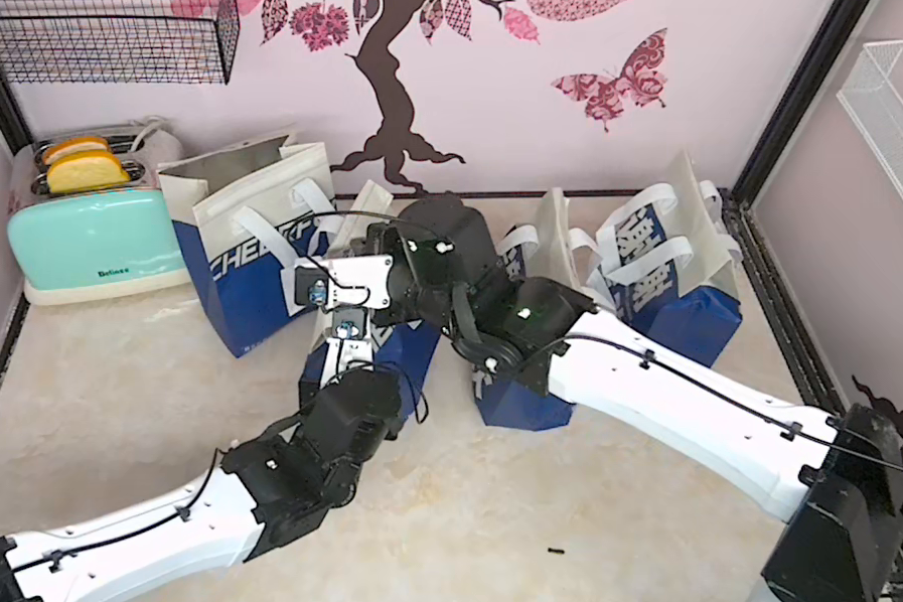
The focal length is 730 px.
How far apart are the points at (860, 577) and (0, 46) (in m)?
1.16
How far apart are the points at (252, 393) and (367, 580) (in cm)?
29.1
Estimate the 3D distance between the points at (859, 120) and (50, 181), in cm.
106.2
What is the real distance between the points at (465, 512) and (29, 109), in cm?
90.5
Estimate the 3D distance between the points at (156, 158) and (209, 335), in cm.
26.8
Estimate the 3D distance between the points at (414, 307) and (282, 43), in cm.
57.8
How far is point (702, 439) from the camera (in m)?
0.49
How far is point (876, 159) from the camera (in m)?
0.89
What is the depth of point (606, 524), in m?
0.89
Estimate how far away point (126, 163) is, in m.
1.02
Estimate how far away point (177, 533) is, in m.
0.52
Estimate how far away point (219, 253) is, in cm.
90.3
